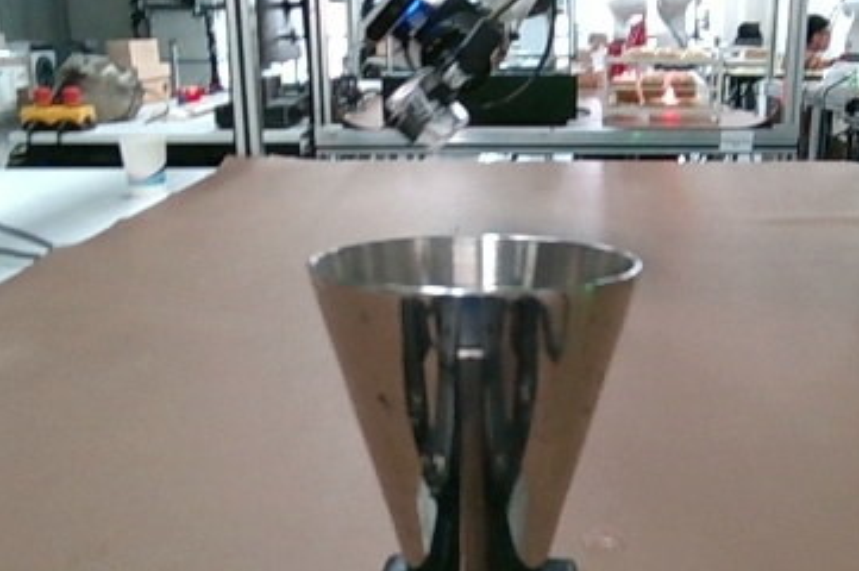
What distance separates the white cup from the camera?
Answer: About 136.9cm
